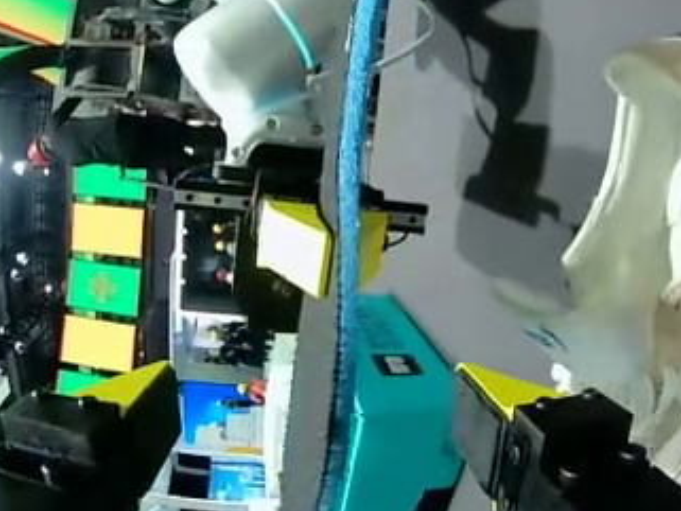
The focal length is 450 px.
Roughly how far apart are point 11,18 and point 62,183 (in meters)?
2.847

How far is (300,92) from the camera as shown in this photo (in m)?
0.372

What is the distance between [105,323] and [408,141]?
6.997 metres

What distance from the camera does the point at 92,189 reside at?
243.56 inches

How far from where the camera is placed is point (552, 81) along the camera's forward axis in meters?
0.372

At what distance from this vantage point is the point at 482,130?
1.672 ft

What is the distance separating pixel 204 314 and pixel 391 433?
6.582 metres

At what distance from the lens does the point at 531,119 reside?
0.409 meters

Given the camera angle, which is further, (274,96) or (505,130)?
(505,130)

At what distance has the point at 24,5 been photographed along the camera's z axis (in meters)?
3.855

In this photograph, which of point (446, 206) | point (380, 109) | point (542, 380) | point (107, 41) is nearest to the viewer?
point (542, 380)

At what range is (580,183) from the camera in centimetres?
34.1

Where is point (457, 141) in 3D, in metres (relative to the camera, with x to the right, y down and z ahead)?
(0.158, -0.152, 0.578)

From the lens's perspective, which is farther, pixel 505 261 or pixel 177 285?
pixel 177 285

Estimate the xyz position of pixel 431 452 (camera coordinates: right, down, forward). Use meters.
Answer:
(0.104, 0.228, 0.474)

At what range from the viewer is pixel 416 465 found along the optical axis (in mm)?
474

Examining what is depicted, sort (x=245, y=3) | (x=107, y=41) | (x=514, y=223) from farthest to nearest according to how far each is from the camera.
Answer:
(x=107, y=41) → (x=514, y=223) → (x=245, y=3)

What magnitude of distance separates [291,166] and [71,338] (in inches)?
299.76

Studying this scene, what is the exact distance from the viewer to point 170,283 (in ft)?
21.743

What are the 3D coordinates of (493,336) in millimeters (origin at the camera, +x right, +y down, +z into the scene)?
(165, 90, 466)

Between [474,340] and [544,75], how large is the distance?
0.303 m

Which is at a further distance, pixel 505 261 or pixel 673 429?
pixel 505 261

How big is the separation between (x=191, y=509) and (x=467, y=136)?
19.573 feet
